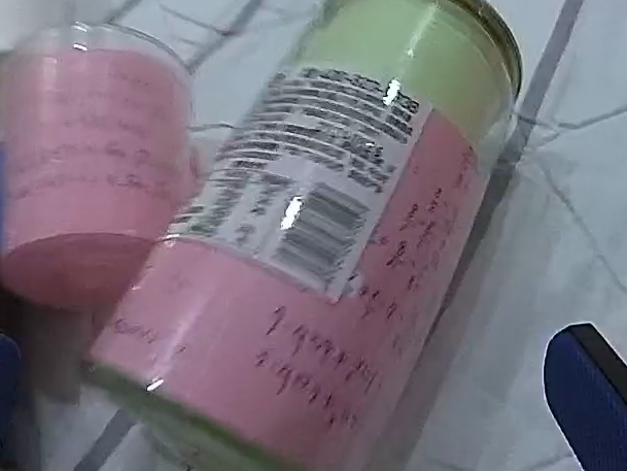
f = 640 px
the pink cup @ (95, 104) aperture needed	5.5 centimeters.
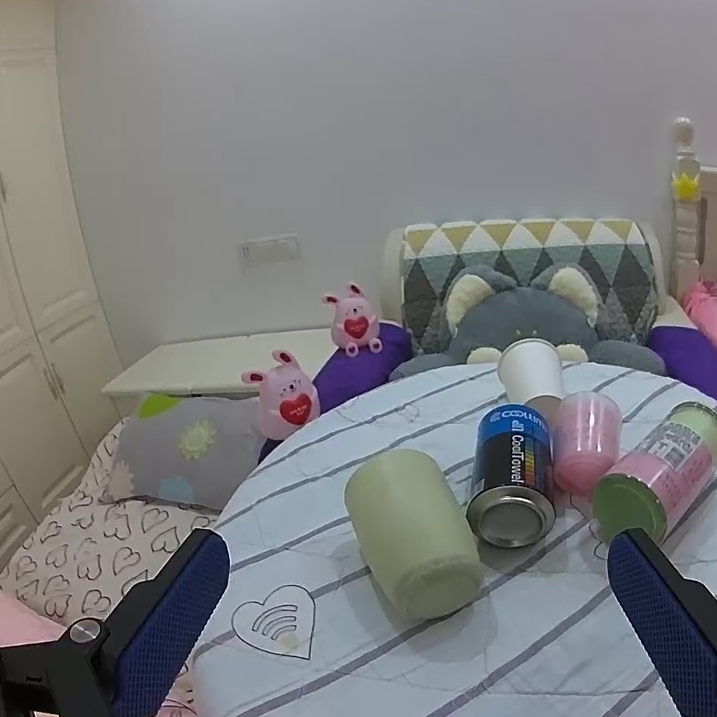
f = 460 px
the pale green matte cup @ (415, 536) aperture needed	7.2 centimeters.
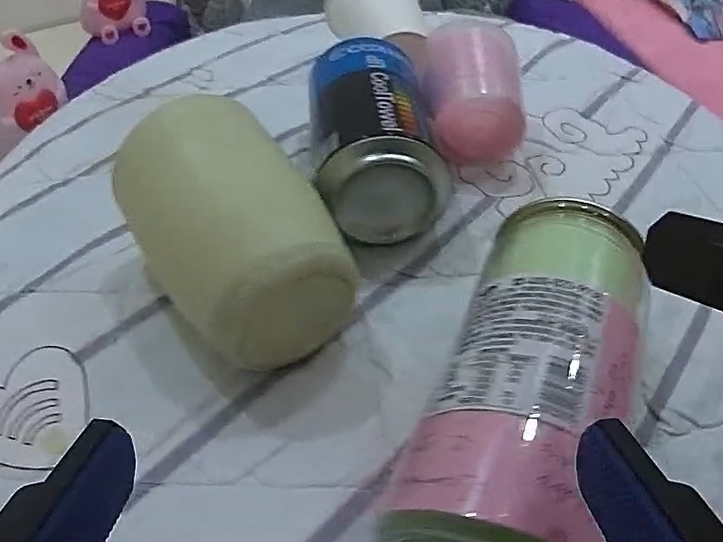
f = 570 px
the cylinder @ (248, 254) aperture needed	7.0 centimeters.
